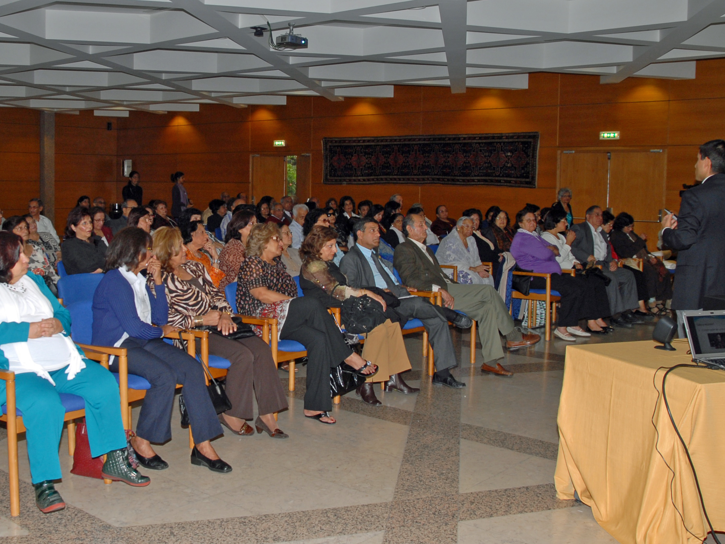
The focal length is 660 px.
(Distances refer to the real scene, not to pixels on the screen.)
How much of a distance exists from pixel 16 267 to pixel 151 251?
0.69m

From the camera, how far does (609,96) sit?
10163mm

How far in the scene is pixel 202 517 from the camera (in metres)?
2.77

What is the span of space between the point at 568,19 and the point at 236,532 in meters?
6.49

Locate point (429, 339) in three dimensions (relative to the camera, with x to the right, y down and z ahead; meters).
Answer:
(0.49, 0.50, 4.85)

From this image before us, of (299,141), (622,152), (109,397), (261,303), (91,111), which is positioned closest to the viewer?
(109,397)

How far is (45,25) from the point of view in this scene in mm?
7711

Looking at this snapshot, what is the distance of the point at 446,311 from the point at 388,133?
7.95 metres

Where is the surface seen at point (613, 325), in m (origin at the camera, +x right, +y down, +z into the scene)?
(2.76, 0.58, 7.24)

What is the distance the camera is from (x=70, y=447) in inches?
137

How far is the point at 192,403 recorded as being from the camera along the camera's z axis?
3271 mm

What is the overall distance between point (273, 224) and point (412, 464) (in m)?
1.71

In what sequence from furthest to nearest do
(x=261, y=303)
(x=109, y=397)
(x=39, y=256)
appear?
(x=39, y=256)
(x=261, y=303)
(x=109, y=397)

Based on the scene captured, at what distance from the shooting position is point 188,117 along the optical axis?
15208mm

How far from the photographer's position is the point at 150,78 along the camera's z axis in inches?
411

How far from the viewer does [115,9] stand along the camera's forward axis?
7.78 meters

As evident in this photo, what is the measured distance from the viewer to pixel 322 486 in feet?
10.1

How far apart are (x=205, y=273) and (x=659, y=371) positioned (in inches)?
101

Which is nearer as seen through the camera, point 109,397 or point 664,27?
point 109,397

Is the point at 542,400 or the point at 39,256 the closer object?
the point at 542,400

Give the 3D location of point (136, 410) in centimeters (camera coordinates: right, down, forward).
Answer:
(-142, 87, 418)

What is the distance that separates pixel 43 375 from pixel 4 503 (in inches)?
22.1

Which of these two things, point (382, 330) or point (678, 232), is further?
point (382, 330)
